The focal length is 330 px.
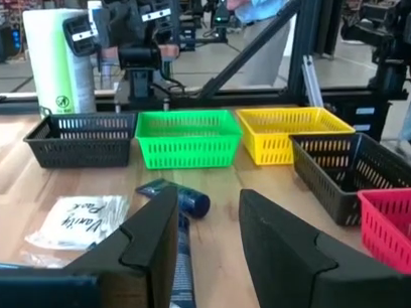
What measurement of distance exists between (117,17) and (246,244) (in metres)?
0.488

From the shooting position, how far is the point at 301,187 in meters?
0.454

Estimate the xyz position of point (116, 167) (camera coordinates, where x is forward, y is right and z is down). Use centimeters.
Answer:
(48.9, -13.7, 2.1)

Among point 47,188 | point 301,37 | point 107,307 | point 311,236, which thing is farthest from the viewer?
point 301,37

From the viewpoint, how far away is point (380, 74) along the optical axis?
0.833 m

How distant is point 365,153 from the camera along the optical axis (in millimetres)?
482

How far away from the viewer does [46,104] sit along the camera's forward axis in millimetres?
608

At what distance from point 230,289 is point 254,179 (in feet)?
0.670

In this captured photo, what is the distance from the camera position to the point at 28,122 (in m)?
0.653

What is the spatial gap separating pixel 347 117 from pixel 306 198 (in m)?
0.494

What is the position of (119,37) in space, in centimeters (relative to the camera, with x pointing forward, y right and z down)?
(50.9, -13.8, -18.6)

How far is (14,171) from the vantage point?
46.9cm

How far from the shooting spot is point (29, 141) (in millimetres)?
442

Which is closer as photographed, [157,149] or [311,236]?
[311,236]

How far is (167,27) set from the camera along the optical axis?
544 millimetres

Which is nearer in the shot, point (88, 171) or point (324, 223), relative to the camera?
point (324, 223)

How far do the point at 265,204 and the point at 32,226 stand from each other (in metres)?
0.347
